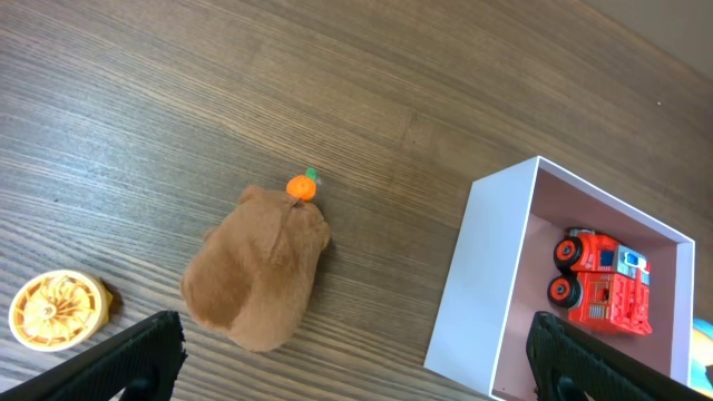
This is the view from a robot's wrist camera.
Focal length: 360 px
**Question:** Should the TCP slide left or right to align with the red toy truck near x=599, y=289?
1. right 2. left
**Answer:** 1

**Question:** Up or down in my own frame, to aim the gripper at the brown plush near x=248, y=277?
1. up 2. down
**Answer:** 2

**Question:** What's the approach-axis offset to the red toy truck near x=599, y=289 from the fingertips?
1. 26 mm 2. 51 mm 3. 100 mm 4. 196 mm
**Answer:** 4

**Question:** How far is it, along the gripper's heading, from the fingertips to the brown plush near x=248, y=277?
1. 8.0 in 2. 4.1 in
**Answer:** 2

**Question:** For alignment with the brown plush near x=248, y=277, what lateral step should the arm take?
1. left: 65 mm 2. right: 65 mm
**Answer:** 1

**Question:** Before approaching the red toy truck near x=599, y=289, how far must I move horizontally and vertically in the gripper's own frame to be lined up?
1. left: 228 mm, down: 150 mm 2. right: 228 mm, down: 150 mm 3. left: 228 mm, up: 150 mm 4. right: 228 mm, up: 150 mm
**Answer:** 2

